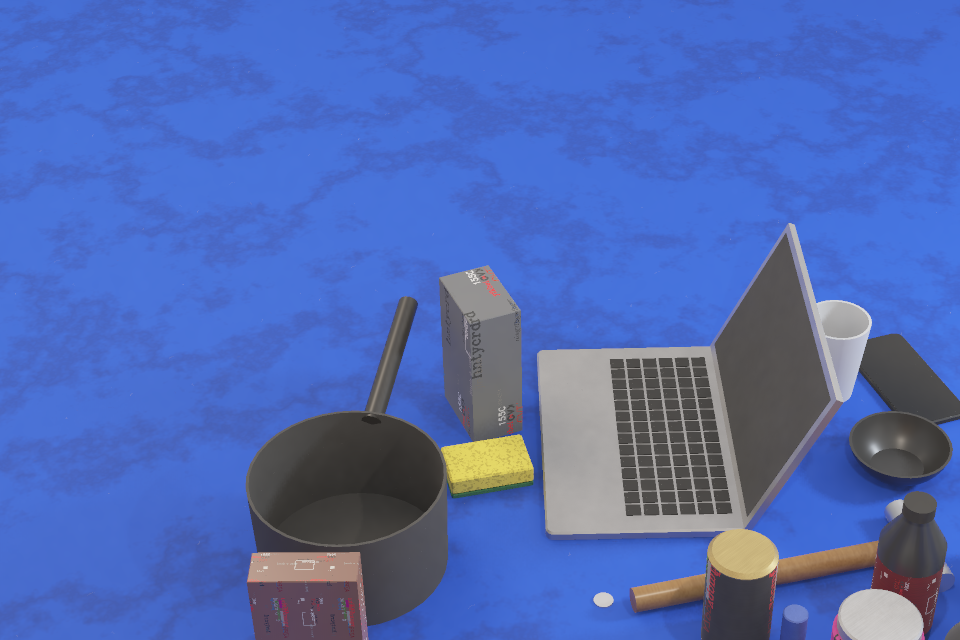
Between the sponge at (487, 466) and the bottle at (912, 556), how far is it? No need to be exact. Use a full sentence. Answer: The sponge at (487, 466) lies at a distance from the bottle at (912, 556) of about 0.5 m.
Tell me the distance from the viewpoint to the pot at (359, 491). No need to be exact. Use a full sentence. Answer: The depth of the pot at (359, 491) is 1.8 m.
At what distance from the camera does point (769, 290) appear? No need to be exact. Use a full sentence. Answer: The photo places point (769, 290) at a depth of 1.9 m.
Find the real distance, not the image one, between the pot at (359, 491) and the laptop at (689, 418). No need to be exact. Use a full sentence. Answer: The direct distance between the pot at (359, 491) and the laptop at (689, 418) works out to 0.4 m.
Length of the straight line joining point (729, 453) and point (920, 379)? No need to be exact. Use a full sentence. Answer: The vector from point (729, 453) to point (920, 379) has a length of 0.3 m.
